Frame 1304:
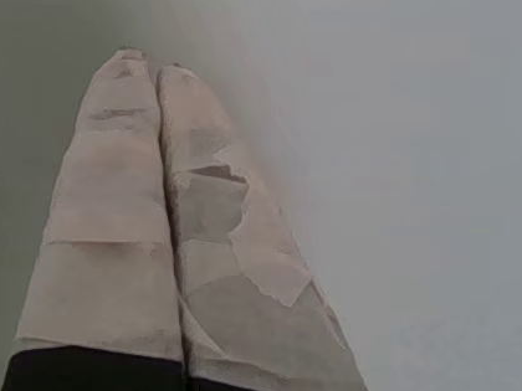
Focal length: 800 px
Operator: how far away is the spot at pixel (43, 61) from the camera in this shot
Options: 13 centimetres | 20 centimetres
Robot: 20 centimetres
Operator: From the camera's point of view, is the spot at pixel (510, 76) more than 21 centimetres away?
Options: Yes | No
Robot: Yes
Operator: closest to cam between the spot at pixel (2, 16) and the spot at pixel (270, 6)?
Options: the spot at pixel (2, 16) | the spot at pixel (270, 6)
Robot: the spot at pixel (2, 16)
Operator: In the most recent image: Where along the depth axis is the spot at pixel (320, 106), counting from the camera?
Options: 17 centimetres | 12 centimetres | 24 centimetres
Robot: 24 centimetres
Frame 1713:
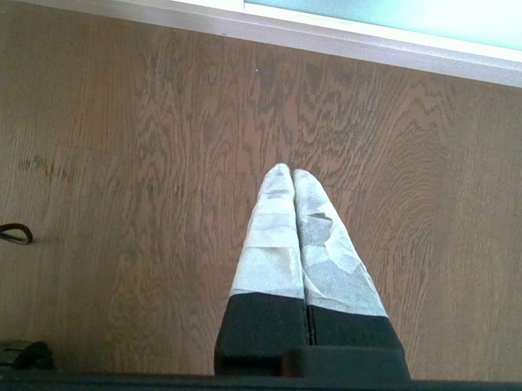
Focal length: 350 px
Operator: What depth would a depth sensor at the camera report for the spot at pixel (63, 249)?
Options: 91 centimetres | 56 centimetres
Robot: 56 centimetres
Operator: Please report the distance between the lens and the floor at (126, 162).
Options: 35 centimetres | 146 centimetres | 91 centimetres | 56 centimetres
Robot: 56 centimetres
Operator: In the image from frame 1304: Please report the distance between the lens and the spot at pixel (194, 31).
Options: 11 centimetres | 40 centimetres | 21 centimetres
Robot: 21 centimetres
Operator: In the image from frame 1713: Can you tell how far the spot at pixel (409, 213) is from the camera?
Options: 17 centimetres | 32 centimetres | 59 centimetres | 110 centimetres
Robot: 59 centimetres
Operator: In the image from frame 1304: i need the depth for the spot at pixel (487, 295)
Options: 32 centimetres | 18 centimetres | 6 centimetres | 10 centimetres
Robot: 32 centimetres
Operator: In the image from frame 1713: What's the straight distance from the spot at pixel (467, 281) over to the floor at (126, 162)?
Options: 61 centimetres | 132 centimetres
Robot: 61 centimetres
